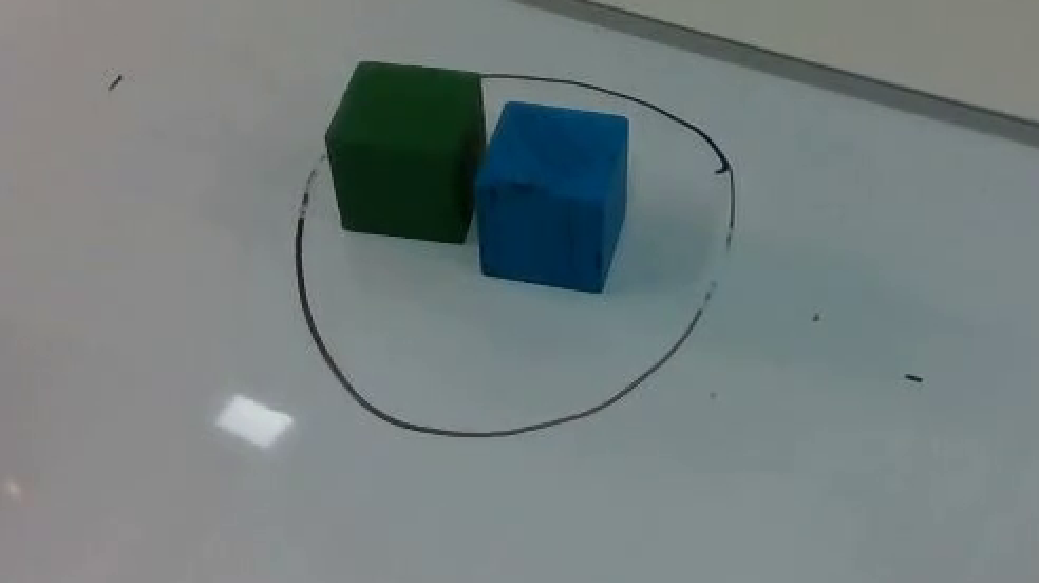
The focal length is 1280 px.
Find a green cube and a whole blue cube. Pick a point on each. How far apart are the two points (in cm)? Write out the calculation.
Green cube: pixel (408, 129), depth ~ 48.4 cm
Whole blue cube: pixel (554, 167), depth ~ 47.2 cm
Difference in the image plane ~ 5.8 cm
Depth difference = 48.4 - 47.2 = 1.2 cm
Straight-line distance = sqrt(difference in the image plane**2 + depth difference**2) = sqrt(5.8**2 + 1.2**2) = 5.9 cm
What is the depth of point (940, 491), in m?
0.447
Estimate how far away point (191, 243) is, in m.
0.512
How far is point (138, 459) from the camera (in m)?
0.443
